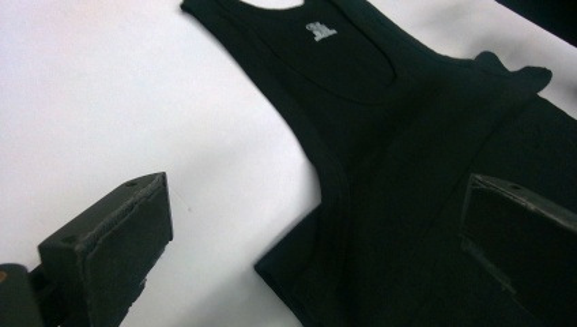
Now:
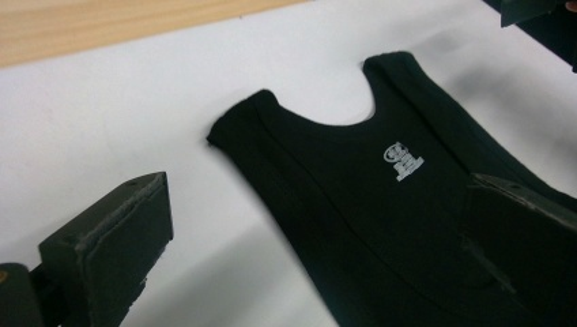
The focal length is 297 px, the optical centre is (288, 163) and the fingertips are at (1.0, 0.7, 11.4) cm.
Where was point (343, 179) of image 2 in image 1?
[276, 35]
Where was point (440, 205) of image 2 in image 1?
[346, 54]
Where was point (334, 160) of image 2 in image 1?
[269, 25]
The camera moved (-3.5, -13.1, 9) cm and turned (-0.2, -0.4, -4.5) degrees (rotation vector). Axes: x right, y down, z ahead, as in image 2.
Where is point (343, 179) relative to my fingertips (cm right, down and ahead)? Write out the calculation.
In image 1: (276, 35)
Lens distortion: small
Without the rotation = (276, 35) rotated by (0.2, 0.4, 4.5) degrees = (288, 33)
Parallax in y = 33 - 179 = -146 px
Pixels from centre = 33 - 163 = -130 px
Depth = (focal length * move down - pixels from centre * move ahead) / parallax = (297 * (-13.1) - (-130) * 9) / (-146) = (-3890.7 - (-1170)) / (-146) = -2720.7 / (-146) = 18.6 cm
Right of the camera = (x - centre x) * depth / focal length = (343 - 288) * 18.6 / 297 = 3.4 cm
Down from the camera = (y - centre y) * depth / focal length = (179 - 163) * 18.6 / 297 = 1.0 cm
From the fingertips = (right, down, depth) - fingertips = (3.4, 1.0, 18.6) - (1.0, 0.7, 11.4) = (2.4, 0.3, 7.2) cm
If I closed now, would that point be between the fingertips? no
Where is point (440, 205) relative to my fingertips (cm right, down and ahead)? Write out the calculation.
In image 1: (346, 54)
Lens distortion: small
Without the rotation = (346, 54) rotated by (0.2, 0.4, 4.5) degrees = (357, 58)
Parallax in y = 58 - 205 = -147 px
Pixels from centre = 58 - 163 = -105 px
Depth = (focal length * move down - pixels from centre * move ahead) / parallax = (297 * (-13.1) - (-105) * 9) / (-147) = (-3890.7 - (-945)) / (-147) = -2945.7 / (-147) = 20.0 cm
Right of the camera = (x - centre x) * depth / focal length = (440 - 288) * 20.0 / 297 = 10.2 cm
Down from the camera = (y - centre y) * depth / focal length = (205 - 163) * 20.0 / 297 = 2.8 cm
From the fingertips = (right, down, depth) - fingertips = (10.2, 2.8, 20.0) - (1.0, 0.7, 11.4) = (9.2, 2.1, 8.6) cm
If I closed now, would that point be between the fingertips? no
